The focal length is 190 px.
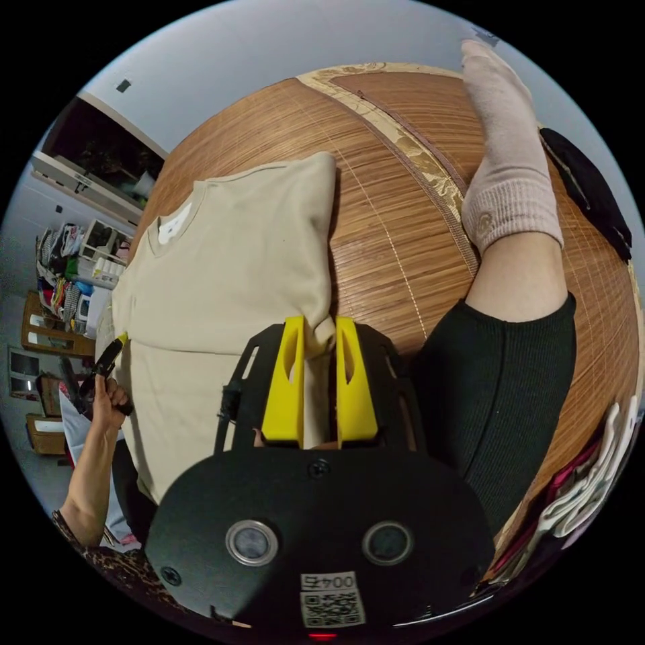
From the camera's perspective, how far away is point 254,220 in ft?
0.703

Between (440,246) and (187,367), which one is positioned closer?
(440,246)

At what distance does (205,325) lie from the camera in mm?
221

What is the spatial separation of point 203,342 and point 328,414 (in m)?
0.182

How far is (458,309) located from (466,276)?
5.5 cm

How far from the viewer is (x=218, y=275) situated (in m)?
0.225

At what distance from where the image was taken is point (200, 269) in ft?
0.791

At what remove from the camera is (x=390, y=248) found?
0.588ft

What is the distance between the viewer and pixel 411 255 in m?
0.173

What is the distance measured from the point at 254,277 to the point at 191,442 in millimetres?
264

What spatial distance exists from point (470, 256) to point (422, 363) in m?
0.128

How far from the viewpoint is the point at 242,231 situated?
8.68 inches

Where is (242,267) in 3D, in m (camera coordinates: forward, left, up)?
(0.210, 0.100, 0.072)

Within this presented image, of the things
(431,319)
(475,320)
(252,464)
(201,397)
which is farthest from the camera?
(201,397)

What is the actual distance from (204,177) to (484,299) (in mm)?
587

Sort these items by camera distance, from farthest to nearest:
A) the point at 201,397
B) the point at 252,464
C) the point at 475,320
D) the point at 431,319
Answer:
the point at 201,397
the point at 431,319
the point at 475,320
the point at 252,464

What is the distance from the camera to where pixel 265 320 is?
0.627ft

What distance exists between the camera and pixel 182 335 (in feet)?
0.769

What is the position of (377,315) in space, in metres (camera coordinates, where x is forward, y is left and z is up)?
(0.177, -0.051, 0.011)

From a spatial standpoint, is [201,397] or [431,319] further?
[201,397]

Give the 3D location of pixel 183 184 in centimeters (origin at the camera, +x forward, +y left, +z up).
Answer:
(36.3, 42.3, 42.4)

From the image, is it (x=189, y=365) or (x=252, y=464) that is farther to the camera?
(x=189, y=365)

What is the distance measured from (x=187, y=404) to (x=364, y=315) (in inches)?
10.91
